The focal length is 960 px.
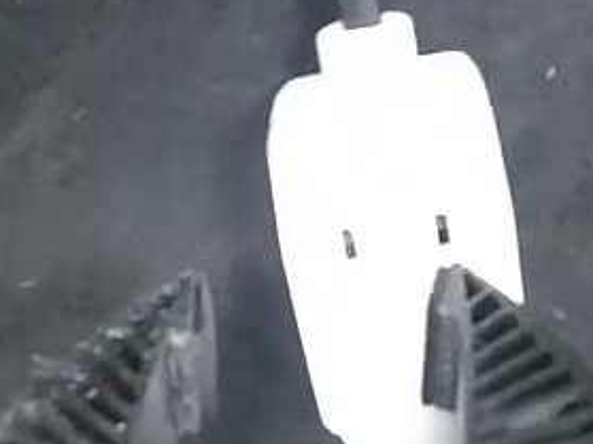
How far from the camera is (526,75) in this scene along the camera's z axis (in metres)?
0.130

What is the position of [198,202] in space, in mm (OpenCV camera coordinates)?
(-14, -3, 137)

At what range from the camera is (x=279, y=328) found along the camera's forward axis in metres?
0.147

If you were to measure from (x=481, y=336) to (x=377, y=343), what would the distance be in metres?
0.015

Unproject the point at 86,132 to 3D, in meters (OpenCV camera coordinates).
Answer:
(-0.029, -0.012, 0.131)

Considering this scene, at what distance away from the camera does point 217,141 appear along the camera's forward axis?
0.133 m

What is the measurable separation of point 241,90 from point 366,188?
2.3cm

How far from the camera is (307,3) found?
12.4 cm

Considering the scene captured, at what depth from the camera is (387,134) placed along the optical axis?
11.8 cm

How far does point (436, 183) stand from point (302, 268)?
0.020m

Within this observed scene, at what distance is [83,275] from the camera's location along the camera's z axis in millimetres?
141

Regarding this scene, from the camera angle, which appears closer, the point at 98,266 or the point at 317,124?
the point at 317,124

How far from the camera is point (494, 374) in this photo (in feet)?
0.352

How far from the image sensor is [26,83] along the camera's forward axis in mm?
127

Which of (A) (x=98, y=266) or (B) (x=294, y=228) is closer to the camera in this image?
(B) (x=294, y=228)
